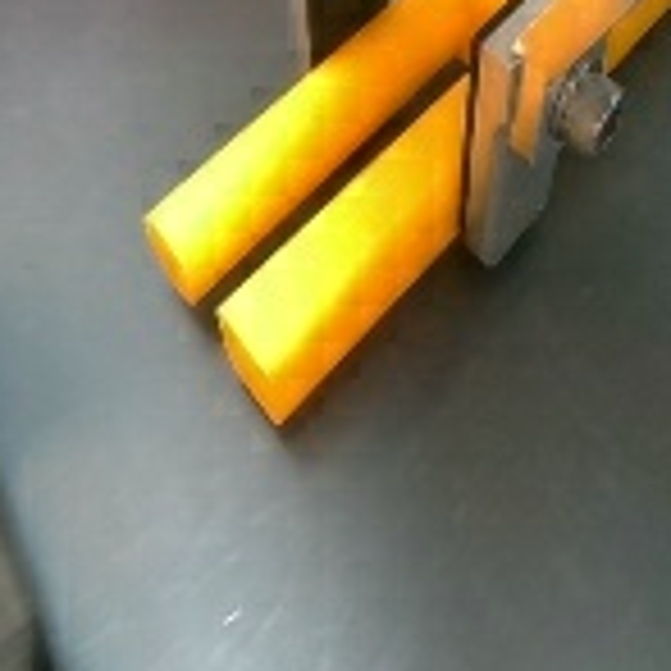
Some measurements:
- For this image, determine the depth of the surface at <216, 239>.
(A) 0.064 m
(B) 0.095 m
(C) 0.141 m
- (C)
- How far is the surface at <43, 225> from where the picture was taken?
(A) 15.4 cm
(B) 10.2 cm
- (A)
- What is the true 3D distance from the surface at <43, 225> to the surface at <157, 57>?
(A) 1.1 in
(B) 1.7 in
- (B)
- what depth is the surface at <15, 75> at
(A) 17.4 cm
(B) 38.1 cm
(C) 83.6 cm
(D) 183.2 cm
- (A)
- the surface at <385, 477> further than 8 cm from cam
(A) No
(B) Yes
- (B)
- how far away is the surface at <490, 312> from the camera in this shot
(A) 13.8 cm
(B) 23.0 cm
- (A)
